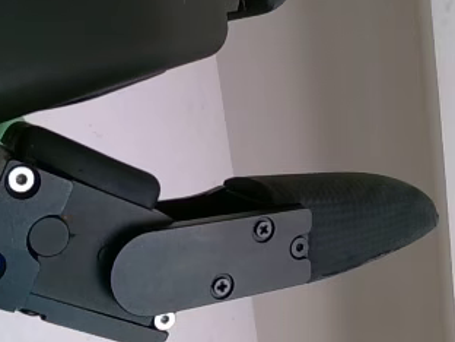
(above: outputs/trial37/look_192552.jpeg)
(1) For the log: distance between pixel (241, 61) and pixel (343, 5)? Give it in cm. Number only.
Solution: 9.8
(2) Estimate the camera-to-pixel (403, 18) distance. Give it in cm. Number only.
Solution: 46.0
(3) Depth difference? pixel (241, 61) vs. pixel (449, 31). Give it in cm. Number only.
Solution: 7.9
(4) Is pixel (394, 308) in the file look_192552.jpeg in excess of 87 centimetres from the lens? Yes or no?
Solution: No.
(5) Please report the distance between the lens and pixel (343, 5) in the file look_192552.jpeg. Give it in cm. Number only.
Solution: 47.6
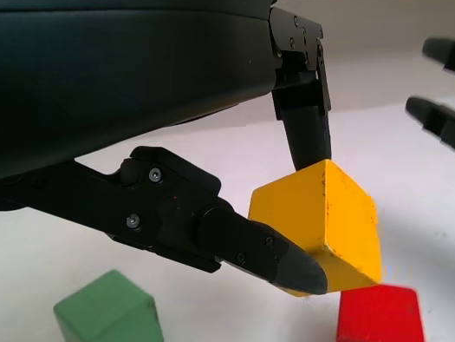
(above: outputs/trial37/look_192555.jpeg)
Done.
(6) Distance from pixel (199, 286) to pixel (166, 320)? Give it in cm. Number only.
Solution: 3.6
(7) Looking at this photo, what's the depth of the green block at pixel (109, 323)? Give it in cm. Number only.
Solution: 19.7
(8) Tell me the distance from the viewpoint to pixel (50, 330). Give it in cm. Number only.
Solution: 25.2
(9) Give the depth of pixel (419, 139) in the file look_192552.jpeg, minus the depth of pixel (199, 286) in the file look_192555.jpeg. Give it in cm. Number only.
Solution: 20.2
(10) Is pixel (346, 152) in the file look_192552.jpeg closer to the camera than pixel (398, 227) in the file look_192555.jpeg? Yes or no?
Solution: No.
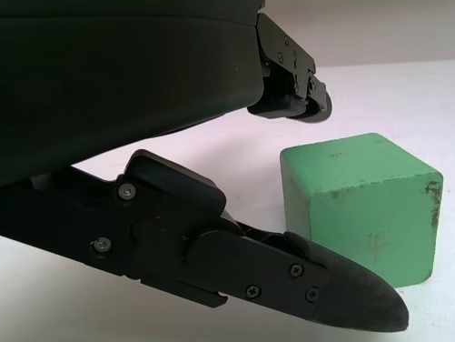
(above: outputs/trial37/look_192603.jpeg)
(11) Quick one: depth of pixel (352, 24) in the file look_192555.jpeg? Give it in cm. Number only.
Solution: 50.3
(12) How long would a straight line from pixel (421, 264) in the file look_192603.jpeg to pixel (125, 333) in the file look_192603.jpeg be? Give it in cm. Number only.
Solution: 11.7
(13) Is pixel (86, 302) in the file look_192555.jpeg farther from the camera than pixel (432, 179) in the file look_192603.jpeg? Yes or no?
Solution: Yes.
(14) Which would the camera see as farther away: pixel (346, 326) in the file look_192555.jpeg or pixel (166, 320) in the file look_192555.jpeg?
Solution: pixel (166, 320) in the file look_192555.jpeg
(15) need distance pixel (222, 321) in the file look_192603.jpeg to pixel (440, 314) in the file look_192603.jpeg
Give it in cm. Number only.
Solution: 7.9
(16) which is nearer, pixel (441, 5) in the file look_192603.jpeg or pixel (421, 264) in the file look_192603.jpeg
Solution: pixel (421, 264) in the file look_192603.jpeg
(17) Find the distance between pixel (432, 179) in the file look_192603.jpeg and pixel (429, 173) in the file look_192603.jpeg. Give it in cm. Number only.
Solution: 0.3
